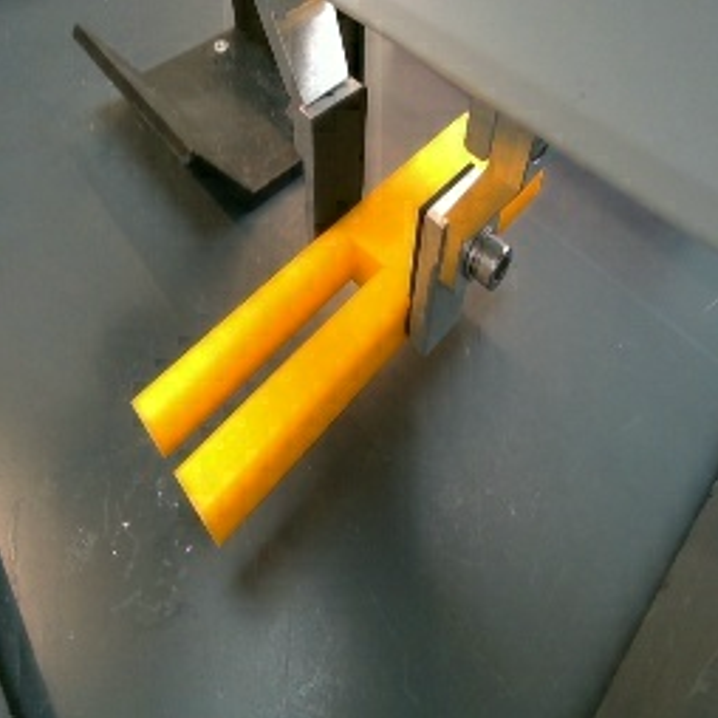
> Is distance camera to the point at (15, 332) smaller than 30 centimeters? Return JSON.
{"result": true}
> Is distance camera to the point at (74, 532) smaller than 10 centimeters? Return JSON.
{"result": false}
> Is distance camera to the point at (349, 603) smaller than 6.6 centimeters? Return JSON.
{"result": false}
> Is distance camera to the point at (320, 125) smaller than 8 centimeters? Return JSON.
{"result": false}
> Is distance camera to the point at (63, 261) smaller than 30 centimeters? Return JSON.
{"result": true}
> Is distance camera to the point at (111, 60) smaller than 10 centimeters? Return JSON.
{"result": false}
